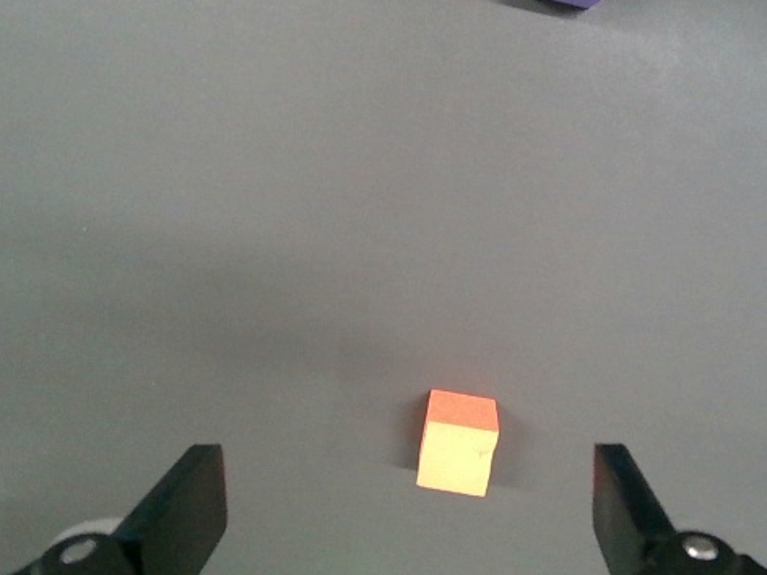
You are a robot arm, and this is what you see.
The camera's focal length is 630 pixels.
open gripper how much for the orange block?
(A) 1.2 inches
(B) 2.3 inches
B
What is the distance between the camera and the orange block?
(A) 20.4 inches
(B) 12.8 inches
A
